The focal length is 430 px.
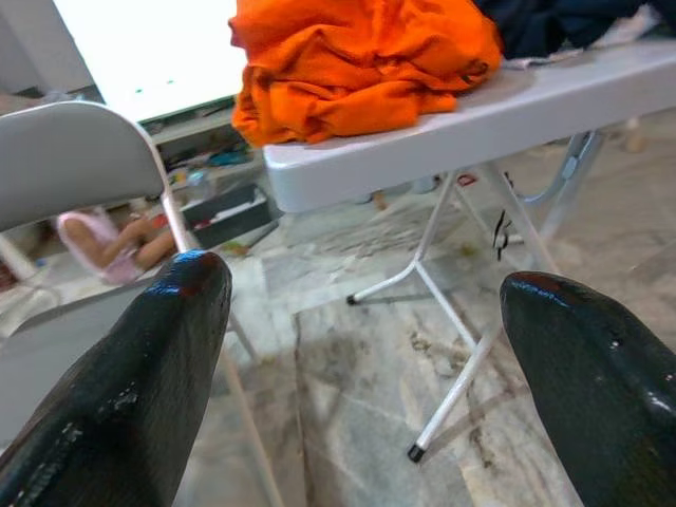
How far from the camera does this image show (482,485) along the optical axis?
82.6 cm

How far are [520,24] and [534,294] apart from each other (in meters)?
0.417

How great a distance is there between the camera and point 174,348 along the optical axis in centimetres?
6.8

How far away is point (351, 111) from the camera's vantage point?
0.331 m

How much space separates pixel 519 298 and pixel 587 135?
0.693 metres

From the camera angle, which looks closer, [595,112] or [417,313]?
[595,112]

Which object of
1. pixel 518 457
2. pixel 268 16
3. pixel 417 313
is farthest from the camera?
pixel 417 313

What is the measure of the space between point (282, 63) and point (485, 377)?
0.888 m

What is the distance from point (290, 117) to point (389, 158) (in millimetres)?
84

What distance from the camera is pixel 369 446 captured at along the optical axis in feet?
3.048

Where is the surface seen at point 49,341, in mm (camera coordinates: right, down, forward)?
(-550, 169, 803)

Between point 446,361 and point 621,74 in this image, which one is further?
point 446,361

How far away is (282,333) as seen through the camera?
124.9cm

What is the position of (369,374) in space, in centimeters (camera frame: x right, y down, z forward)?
(7.0, 30.7, 107.5)

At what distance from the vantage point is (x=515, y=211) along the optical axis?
68.1 cm

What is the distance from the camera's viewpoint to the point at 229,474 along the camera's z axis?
92.9 cm

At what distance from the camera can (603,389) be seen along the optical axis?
2.65 inches

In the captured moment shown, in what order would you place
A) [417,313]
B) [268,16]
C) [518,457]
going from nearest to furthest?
[268,16]
[518,457]
[417,313]

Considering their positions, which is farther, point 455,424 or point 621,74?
point 455,424

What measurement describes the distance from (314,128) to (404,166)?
8.0 centimetres

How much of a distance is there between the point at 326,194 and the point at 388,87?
0.097 m

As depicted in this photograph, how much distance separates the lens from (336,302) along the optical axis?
1304 mm

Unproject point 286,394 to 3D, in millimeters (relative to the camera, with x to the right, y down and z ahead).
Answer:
(-137, 358, 1077)
